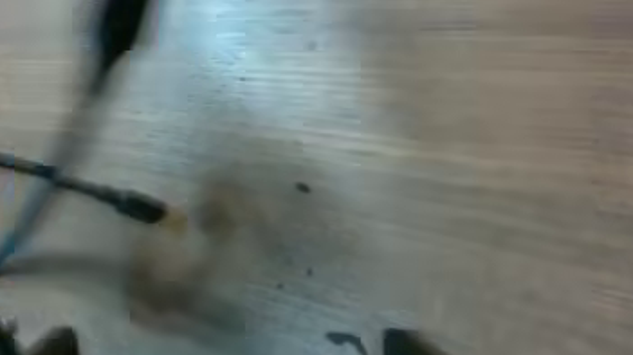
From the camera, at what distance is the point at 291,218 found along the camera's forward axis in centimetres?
24.5

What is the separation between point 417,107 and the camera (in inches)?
8.49

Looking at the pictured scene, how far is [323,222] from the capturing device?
23.8cm

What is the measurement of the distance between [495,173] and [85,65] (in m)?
0.21

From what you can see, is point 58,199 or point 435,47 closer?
point 435,47

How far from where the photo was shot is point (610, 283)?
0.638 ft

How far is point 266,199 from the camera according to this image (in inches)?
9.84

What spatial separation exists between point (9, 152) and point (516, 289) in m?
0.28

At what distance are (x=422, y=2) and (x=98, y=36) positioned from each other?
0.556 feet

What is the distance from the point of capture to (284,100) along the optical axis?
241mm

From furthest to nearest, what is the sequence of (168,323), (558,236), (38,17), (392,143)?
(38,17), (168,323), (392,143), (558,236)

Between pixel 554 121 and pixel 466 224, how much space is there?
4.5 cm

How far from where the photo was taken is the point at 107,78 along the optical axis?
288 millimetres

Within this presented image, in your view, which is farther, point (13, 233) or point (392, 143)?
point (13, 233)

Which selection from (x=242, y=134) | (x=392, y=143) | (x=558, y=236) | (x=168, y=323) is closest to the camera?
(x=558, y=236)

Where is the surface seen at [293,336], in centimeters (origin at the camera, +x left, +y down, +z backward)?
(1.1, 6.6, -25.1)

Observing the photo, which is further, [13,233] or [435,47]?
[13,233]

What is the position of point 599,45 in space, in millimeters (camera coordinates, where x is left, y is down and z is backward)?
(-85, -41, -188)

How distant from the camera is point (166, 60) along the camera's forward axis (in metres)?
0.27

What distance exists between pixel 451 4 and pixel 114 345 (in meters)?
0.23

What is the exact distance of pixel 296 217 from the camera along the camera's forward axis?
0.24 meters

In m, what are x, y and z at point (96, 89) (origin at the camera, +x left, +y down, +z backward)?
(0.115, -0.046, -0.293)

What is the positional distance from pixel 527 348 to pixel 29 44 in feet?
0.95
